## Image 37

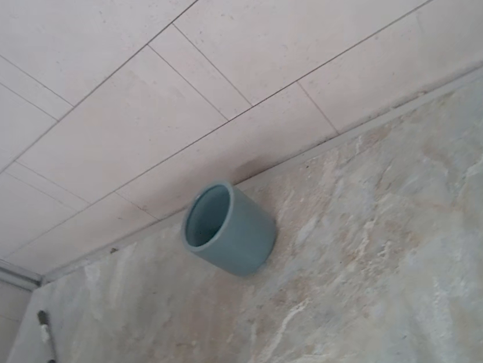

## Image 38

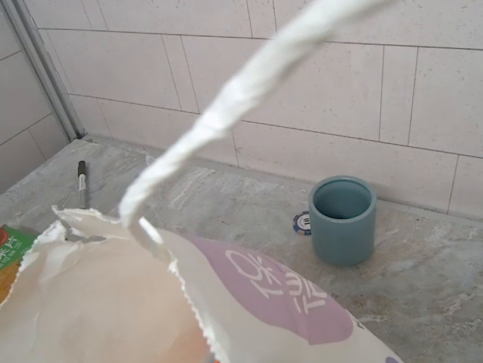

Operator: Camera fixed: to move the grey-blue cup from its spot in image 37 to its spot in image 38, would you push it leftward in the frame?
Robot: No
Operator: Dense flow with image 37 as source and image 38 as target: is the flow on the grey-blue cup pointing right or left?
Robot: Right
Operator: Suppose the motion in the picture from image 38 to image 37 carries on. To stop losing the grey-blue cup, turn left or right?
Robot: Left
